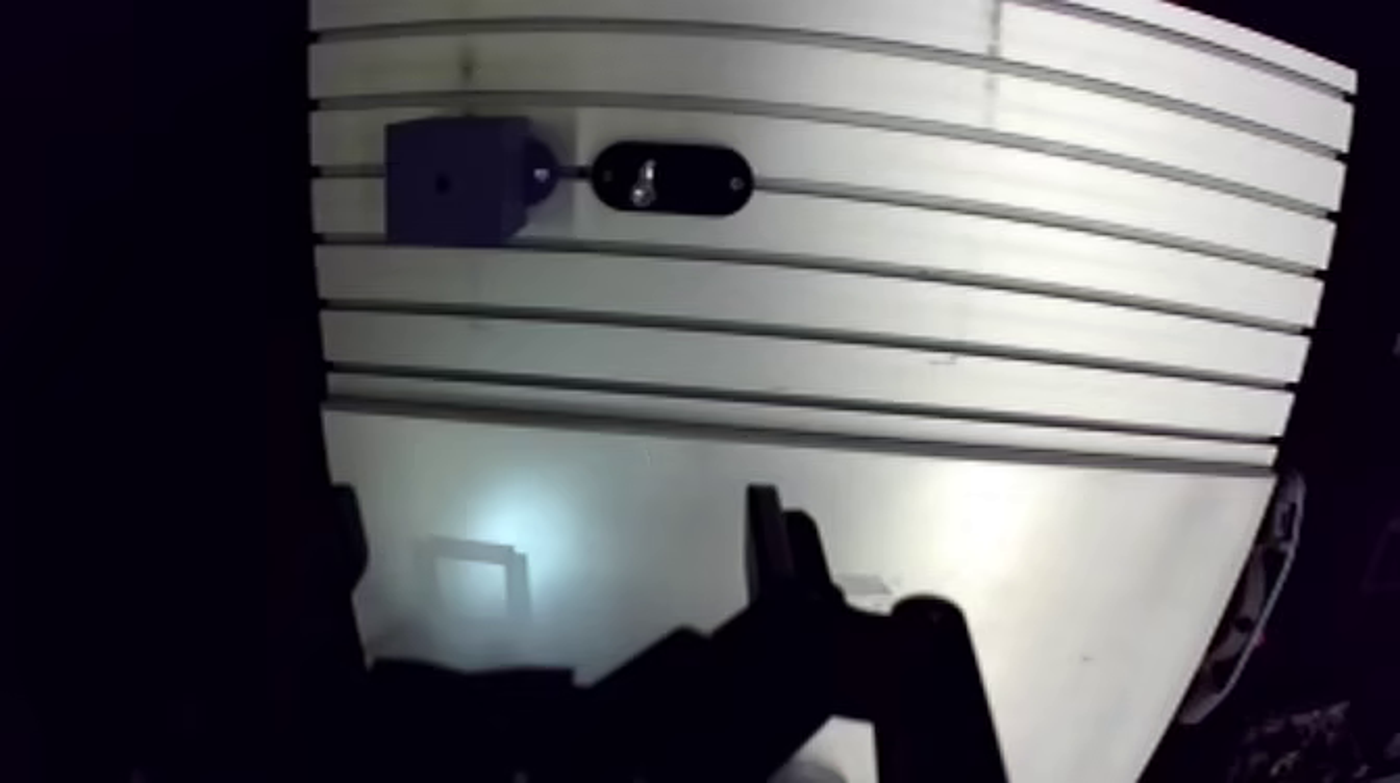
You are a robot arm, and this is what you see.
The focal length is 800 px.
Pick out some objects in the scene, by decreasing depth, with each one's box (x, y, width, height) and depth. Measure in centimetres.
- black oval plate: [590, 142, 164, 75], 49.6 cm
- metal hook: [629, 160, 27, 48], 46.6 cm
- purple box: [385, 117, 144, 131], 44.4 cm

